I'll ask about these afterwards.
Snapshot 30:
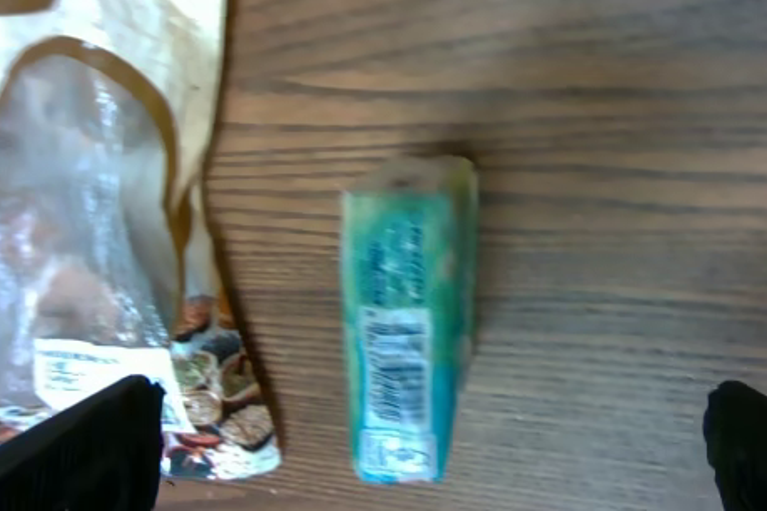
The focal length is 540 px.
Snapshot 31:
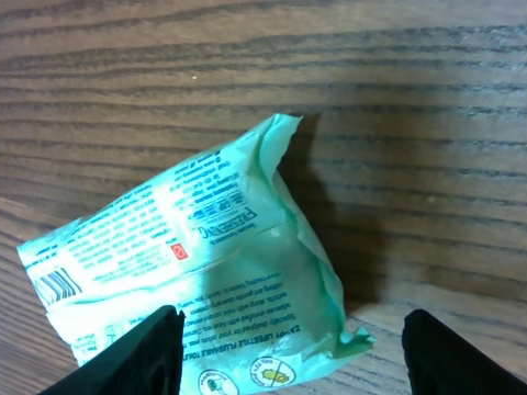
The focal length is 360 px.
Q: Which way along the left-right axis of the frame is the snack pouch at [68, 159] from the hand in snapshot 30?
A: left
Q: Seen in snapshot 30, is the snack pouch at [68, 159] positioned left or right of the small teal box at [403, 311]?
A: left
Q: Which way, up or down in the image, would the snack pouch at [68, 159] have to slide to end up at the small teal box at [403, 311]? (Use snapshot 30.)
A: down
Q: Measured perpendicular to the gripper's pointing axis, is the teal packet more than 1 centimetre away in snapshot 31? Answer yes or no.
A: yes
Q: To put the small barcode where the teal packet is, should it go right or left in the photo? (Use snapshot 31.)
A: right
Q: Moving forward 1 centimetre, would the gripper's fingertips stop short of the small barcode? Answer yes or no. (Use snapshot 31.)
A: yes
